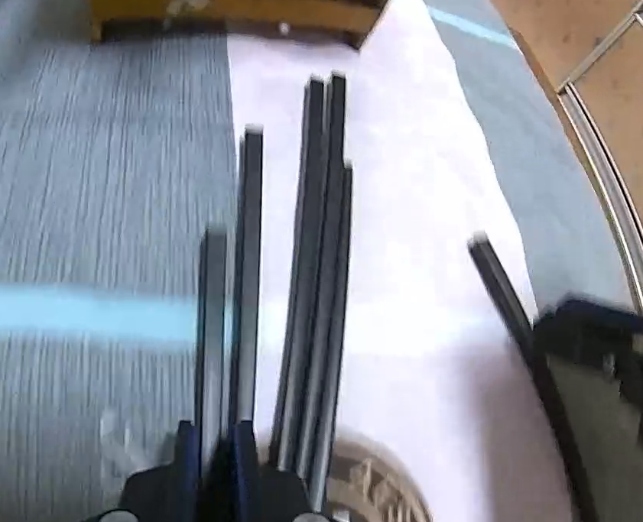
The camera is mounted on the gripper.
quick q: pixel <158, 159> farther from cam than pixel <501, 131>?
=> No
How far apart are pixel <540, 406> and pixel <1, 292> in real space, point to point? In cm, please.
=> 21.4 centimetres
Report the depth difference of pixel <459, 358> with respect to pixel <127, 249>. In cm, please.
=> 2.9 centimetres
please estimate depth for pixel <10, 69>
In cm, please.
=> 16.1 centimetres
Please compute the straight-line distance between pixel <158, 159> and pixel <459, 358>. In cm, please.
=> 13.9 centimetres
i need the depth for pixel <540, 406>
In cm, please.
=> 18.3 centimetres
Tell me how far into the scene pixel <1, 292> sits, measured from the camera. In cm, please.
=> 12.4 centimetres
